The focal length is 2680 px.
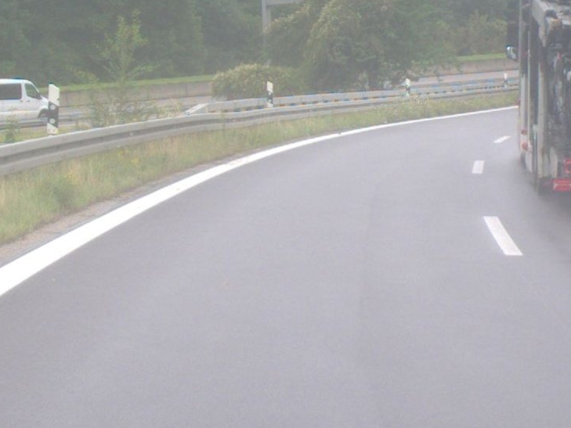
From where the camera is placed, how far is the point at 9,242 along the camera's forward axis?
21817 mm

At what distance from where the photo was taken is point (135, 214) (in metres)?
27.9

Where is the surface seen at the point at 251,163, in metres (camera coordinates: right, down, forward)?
(-0.53, -0.79, 42.46)

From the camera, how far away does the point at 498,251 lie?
23.6 m

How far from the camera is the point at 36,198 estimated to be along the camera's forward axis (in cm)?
2596

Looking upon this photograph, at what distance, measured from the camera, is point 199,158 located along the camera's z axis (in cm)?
4038

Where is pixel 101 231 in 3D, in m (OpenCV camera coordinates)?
(-1.70, 0.17, 24.89)

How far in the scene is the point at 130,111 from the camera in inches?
1531

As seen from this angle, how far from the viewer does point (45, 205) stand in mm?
25397

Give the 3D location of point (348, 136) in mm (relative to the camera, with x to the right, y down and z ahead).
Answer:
(1439, -1743, 60641)

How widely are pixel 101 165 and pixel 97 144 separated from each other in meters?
0.32

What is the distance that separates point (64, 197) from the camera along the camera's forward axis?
26.5m

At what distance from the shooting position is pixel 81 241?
23619 mm
